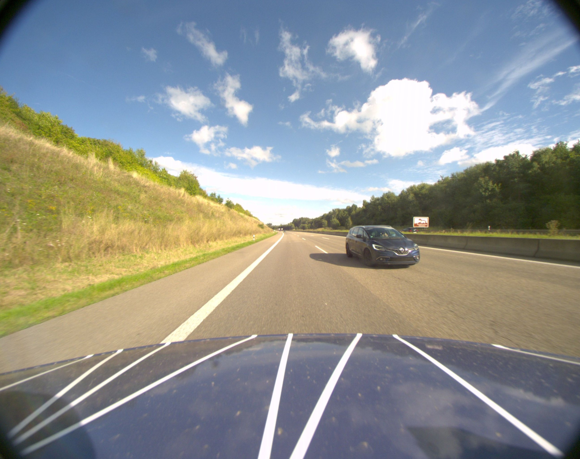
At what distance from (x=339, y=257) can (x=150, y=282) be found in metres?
8.94

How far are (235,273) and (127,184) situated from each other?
2028 cm

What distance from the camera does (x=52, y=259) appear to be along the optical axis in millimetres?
7207

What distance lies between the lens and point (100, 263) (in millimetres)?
8675

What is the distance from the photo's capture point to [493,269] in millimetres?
7513

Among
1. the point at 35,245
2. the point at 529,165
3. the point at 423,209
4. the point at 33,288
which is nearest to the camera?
the point at 33,288

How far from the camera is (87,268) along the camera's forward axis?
8.03 metres

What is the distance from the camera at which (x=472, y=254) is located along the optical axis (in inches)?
441

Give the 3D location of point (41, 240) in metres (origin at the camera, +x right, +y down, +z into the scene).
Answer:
(-9.39, 0.34, 7.67)

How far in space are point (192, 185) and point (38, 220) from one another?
33678 mm

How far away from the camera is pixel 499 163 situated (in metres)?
48.2

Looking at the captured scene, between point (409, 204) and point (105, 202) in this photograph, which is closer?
point (105, 202)

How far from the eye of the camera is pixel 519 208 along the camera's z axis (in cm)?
3896

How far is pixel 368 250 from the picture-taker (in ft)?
32.2

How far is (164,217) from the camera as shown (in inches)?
723

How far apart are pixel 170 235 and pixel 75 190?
20.1ft

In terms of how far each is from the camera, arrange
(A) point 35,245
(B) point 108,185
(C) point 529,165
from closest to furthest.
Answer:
(A) point 35,245, (B) point 108,185, (C) point 529,165

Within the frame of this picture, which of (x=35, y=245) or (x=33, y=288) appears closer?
(x=33, y=288)

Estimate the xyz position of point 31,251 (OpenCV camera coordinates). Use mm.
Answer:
(-9055, 684, 7096)

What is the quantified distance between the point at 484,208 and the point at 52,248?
2562 inches

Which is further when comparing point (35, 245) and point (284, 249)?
point (284, 249)

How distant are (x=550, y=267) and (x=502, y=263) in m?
1.27

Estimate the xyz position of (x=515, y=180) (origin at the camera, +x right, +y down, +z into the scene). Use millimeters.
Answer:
(48979, -11076, 44465)
